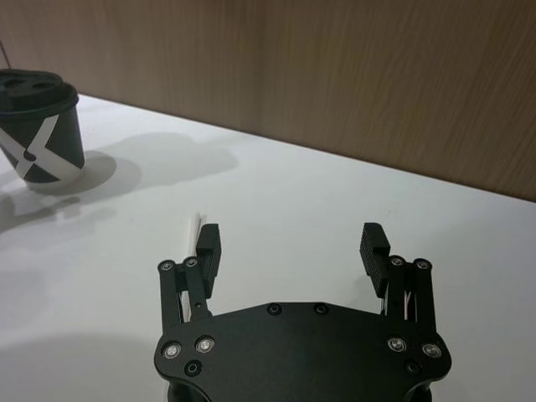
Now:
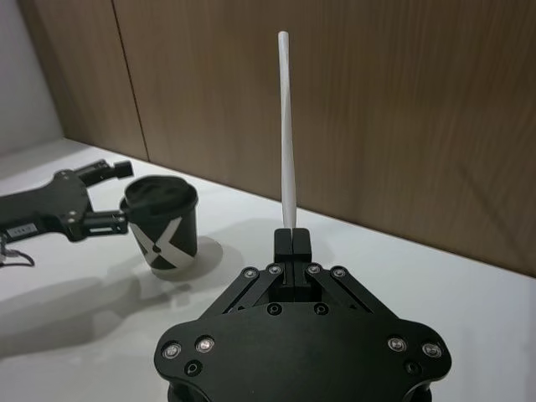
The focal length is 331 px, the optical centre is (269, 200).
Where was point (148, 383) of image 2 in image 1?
[35, 294]
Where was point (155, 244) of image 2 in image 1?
[26, 149]
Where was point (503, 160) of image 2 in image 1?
[387, 61]
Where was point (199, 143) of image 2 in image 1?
[77, 50]
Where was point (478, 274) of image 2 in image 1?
[365, 172]
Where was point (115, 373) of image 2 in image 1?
out of view
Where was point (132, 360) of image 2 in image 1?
[11, 275]
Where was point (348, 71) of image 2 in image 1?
out of view
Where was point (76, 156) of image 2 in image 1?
out of view
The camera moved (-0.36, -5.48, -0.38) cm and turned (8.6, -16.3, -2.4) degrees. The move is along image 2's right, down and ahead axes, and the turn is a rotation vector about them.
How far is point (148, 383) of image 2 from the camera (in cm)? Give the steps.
Same point in image 1: (35, 294)
Lens distortion: small
With the camera's turn undone = (35, 294) rotated by (-8.6, 16.3, 2.4) degrees = (144, 325)
Disparity in y = 325 − 383 = -58 px
Pixels from centre = 325 − 200 = 125 px
Depth = (focal length × move down − pixels from centre × move ahead) ÷ disparity = (331 × (-5.48) − 125 × (-0.38)) ÷ (-58) = (-1813.88 − (-47.5)) ÷ (-58) = -1766.38 ÷ (-58) = 30.5 cm
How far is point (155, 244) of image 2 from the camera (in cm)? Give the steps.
Same point in image 1: (26, 149)
Lens distortion: small
With the camera's turn undone = (26, 149) rotated by (-8.6, 16.3, 2.4) degrees = (152, 196)
Disparity in y = 196 − 244 = -48 px
Pixels from centre = 196 − 200 = -4 px
Depth = (focal length × move down − pixels from centre × move ahead) ÷ disparity = (331 × (-5.48) − (-4) × (-0.38)) ÷ (-48) = (-1813.88 − 1.52) ÷ (-48) = -1815.4 ÷ (-48) = 37.8 cm
